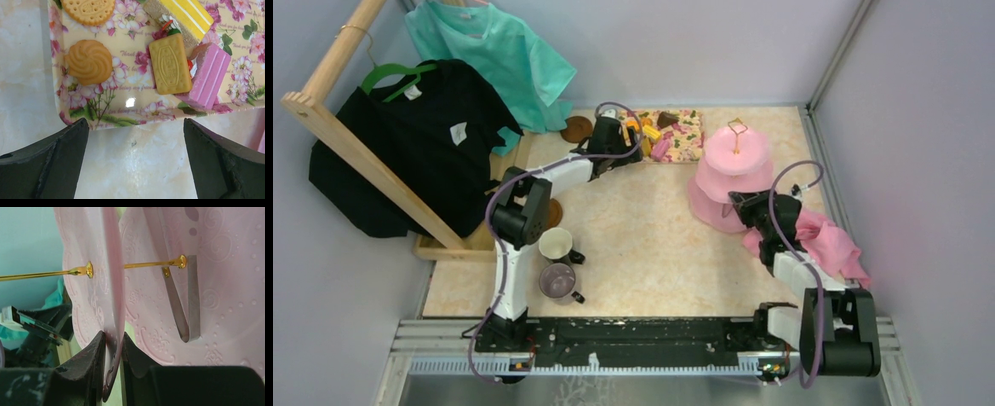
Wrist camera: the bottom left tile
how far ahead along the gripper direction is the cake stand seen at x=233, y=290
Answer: 3.2 centimetres
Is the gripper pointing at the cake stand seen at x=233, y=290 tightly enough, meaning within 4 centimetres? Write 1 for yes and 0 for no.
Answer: 0
